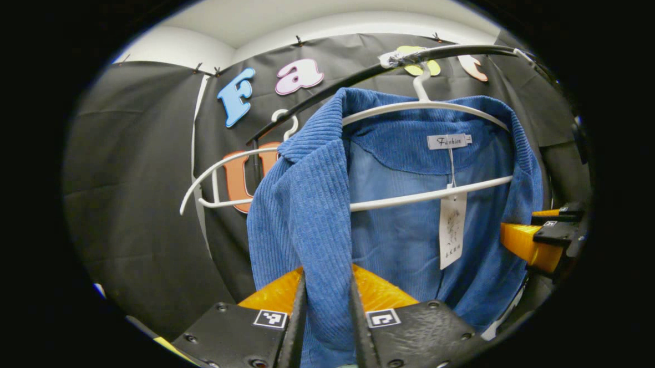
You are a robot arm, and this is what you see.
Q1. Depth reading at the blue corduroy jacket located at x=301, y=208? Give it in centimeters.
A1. 10.4 centimetres

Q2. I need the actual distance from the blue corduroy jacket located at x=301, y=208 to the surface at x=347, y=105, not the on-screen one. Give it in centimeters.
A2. 10.0 centimetres

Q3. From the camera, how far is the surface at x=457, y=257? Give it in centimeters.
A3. 13.3 centimetres

